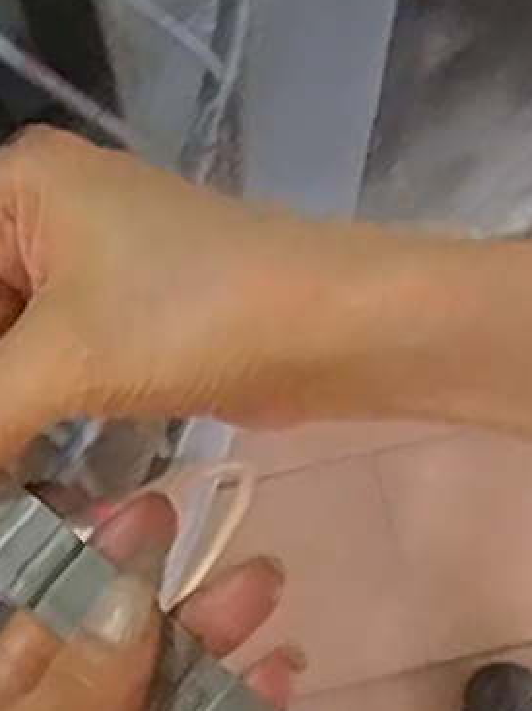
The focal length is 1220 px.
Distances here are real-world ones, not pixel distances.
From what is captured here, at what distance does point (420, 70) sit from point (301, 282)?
0.83 m

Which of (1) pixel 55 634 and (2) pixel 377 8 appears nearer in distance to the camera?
(1) pixel 55 634

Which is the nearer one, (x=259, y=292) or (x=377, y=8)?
(x=259, y=292)

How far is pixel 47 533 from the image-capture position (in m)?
0.30

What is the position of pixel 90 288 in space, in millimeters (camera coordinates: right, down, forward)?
(-40, -15, 277)

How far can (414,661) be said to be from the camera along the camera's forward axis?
4.761 feet

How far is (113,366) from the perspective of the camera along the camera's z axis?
274 millimetres

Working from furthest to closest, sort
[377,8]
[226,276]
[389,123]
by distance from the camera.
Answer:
[389,123] → [377,8] → [226,276]

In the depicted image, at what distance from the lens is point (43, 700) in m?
0.27

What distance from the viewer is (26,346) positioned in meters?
0.28

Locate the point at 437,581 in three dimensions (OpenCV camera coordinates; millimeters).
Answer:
(198, 260, 1464)

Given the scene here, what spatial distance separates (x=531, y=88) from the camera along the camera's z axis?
1156mm

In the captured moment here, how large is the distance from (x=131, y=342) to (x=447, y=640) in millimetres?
1257

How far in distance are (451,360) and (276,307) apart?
4.7cm

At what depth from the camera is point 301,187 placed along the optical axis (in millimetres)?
1249

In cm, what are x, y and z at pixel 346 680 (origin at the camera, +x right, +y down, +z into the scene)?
(9.0, 36.9, 144.7)

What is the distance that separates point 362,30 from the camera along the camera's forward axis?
3.313 feet

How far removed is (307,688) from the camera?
4.721ft

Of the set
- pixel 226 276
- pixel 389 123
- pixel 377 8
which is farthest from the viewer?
pixel 389 123

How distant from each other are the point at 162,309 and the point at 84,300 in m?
0.02

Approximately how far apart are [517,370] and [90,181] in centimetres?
11.3

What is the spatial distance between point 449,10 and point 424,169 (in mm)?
288
